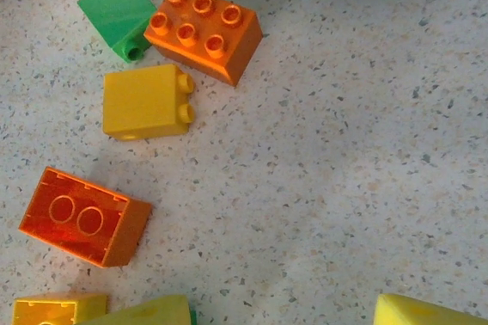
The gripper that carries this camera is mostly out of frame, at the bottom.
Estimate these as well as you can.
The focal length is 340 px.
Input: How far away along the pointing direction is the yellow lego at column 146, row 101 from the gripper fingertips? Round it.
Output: About 9 cm.
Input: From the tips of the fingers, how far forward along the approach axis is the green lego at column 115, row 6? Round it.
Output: About 13 cm.
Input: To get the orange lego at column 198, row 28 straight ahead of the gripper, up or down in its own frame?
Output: Up.
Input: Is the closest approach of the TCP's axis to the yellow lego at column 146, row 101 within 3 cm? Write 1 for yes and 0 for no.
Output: 0
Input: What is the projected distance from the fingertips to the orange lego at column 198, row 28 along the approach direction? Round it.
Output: About 11 cm.
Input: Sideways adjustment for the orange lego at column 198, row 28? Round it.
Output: Left 4 cm.
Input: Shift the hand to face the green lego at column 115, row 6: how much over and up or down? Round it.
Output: Left 9 cm and up 8 cm.
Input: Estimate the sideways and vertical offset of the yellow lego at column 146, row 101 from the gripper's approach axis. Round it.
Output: Left 6 cm and up 4 cm.
